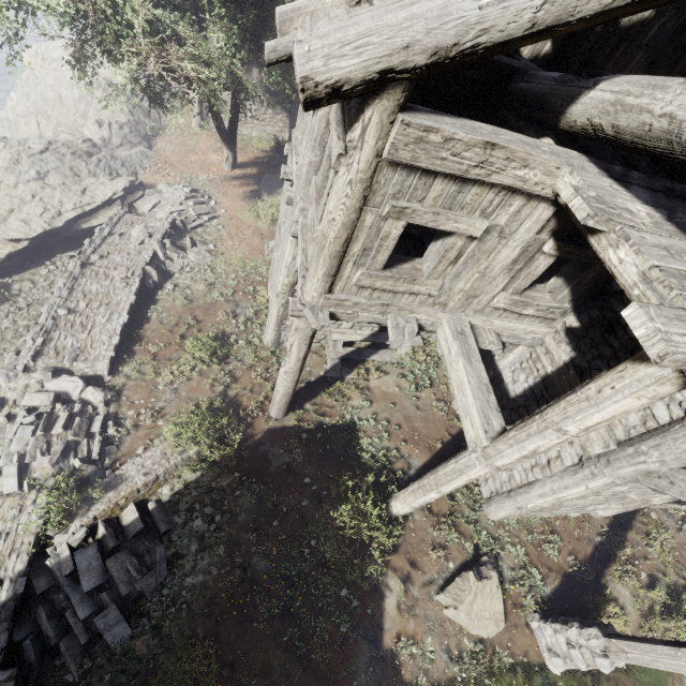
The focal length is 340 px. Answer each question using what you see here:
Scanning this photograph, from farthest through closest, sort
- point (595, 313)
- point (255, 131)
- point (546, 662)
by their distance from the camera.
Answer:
point (255, 131), point (546, 662), point (595, 313)

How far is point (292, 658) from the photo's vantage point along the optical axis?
603 cm

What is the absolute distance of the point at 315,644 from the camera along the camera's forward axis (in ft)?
20.1

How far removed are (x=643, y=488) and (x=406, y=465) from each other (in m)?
4.40

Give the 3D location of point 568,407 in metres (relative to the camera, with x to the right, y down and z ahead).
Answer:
(2.38, 0.68, 3.62)

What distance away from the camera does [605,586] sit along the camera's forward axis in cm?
721

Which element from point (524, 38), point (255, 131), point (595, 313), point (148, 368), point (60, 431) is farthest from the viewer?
point (255, 131)

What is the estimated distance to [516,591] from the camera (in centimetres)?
681

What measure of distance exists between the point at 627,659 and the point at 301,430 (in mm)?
6776

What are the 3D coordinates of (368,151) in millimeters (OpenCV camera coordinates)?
(262, -1993, 3572)

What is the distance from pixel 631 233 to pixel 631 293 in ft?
1.96

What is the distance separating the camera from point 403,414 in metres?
9.04

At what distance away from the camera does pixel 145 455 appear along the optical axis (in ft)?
25.7

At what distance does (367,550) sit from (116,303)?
9569 mm

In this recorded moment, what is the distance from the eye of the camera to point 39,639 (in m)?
5.80

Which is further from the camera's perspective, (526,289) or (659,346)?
(526,289)

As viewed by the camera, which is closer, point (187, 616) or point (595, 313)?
point (595, 313)

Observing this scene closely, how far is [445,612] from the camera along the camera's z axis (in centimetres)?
648

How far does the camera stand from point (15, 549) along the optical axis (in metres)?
6.31

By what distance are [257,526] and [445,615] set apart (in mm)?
4003

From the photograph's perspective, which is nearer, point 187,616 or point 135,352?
point 187,616

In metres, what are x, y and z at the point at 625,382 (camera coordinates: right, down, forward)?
(2.57, 0.36, 3.12)

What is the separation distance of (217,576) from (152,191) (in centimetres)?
1469
